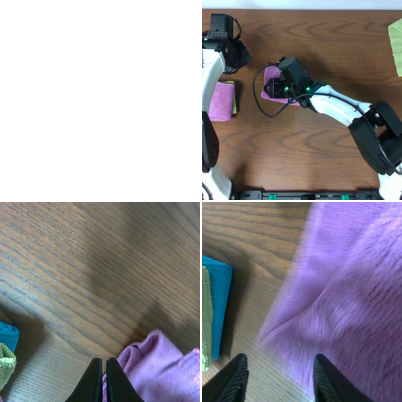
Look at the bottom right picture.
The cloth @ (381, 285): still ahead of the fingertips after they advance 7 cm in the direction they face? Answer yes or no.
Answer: no
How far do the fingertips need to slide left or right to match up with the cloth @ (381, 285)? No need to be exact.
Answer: right by 7 cm
